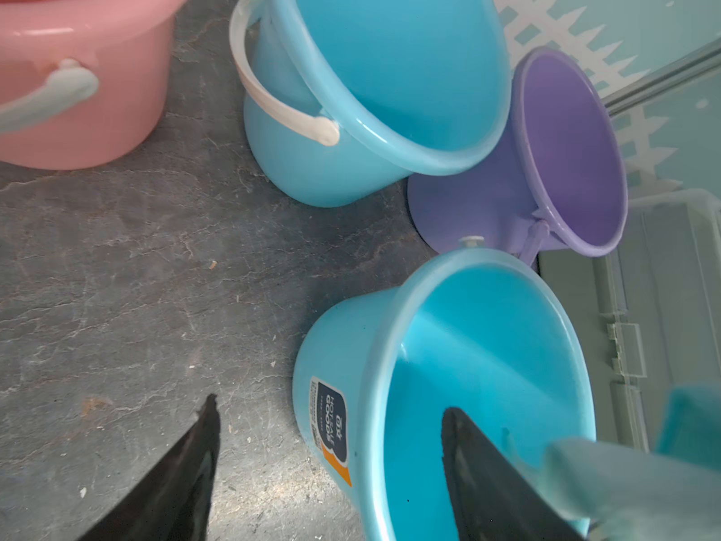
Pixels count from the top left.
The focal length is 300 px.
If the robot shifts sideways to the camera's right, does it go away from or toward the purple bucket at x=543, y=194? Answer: Toward
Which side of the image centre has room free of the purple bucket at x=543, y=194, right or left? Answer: Left
